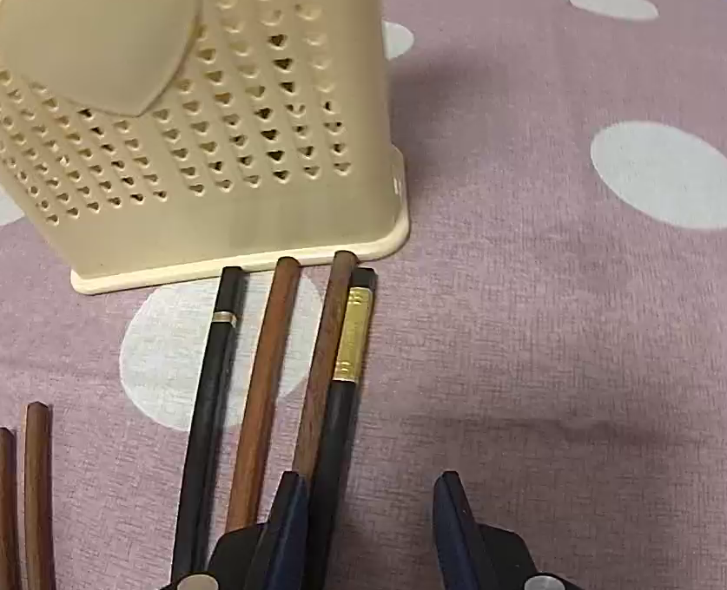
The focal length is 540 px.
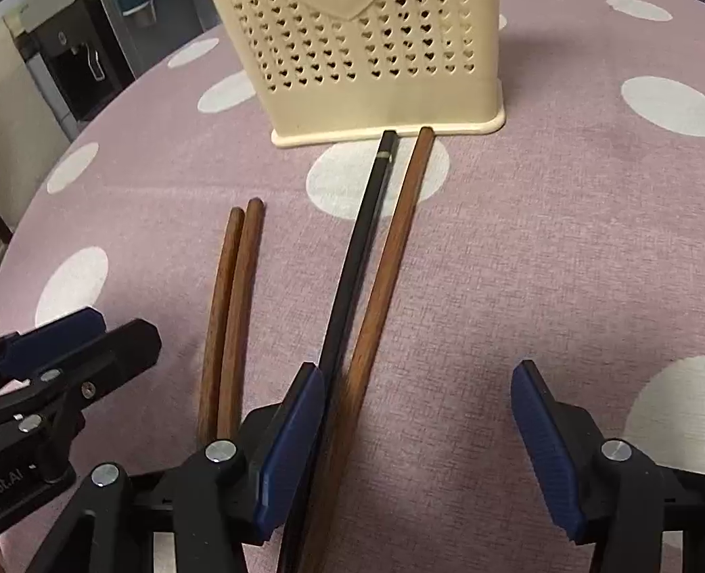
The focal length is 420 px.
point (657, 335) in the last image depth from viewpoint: 11.4 cm
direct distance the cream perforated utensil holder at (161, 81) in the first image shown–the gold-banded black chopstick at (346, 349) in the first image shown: 8.9 cm
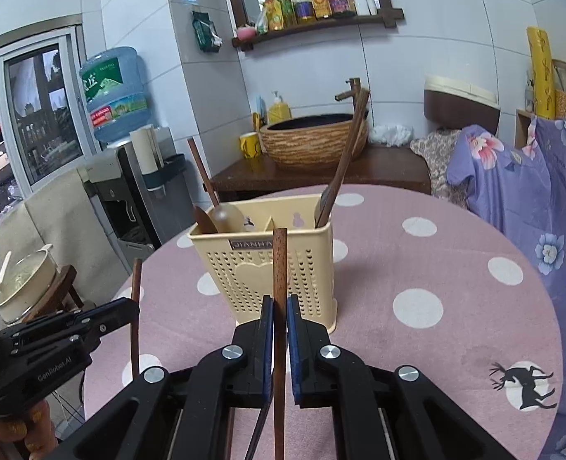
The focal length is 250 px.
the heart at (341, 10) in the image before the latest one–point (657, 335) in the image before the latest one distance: 18.1 cm
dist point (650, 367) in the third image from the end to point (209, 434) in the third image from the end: 12.7 cm
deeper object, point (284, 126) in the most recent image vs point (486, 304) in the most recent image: point (284, 126) in the most recent image
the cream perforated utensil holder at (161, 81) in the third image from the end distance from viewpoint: 12.0 cm
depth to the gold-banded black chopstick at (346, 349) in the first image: 15.0 cm
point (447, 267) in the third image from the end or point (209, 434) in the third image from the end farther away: point (447, 267) in the third image from the end
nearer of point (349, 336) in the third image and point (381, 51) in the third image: point (349, 336) in the third image
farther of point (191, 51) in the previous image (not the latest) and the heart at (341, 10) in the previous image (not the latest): point (191, 51) in the previous image (not the latest)
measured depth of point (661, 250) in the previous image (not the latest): 13.0 cm
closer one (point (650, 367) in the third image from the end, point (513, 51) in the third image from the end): point (650, 367) in the third image from the end
